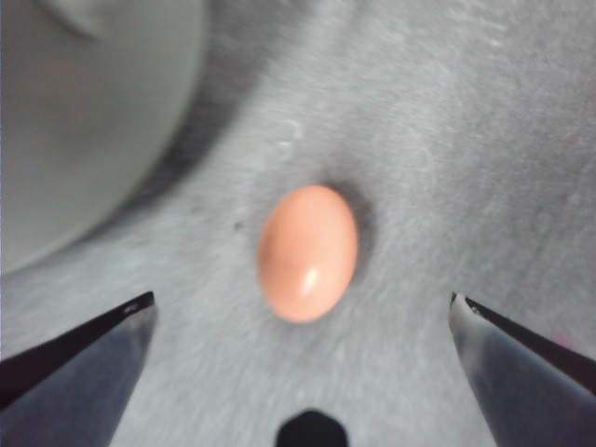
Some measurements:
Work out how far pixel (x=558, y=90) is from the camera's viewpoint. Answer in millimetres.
about 211mm
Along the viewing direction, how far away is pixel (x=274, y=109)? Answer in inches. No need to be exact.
about 9in
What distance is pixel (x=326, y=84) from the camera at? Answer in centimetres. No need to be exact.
about 22cm
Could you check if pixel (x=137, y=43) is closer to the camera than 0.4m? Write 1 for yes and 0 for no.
1
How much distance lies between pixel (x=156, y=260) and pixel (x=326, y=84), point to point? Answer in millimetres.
about 128mm
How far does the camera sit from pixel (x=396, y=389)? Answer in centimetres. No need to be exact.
about 19cm
